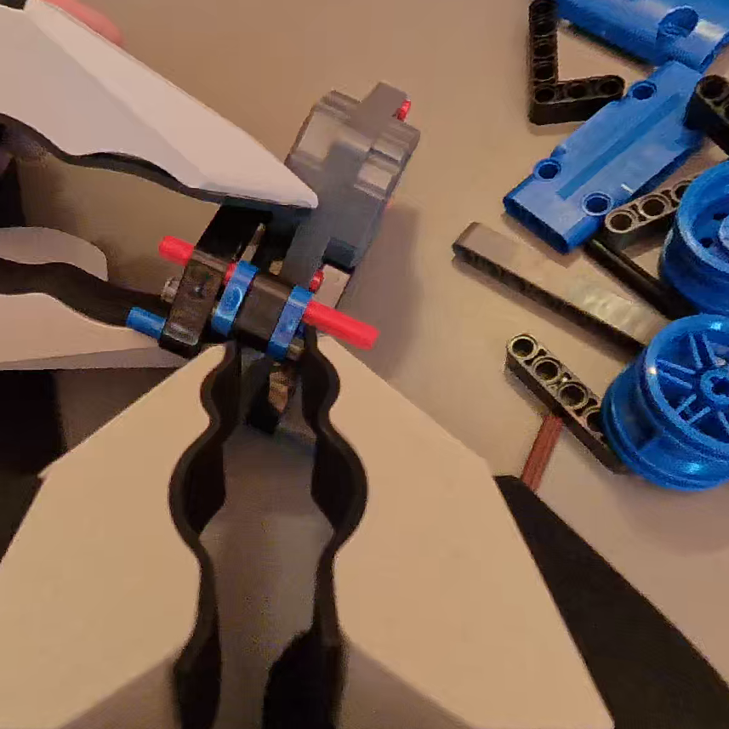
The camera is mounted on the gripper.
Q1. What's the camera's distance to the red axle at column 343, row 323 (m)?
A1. 0.140

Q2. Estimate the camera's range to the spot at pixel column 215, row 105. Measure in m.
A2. 0.230

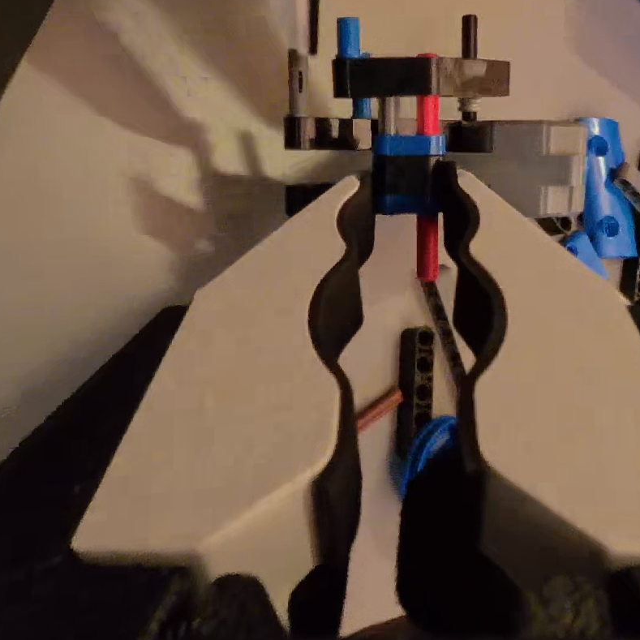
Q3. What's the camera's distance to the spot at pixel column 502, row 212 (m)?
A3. 0.111

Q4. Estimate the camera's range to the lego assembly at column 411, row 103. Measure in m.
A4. 0.134

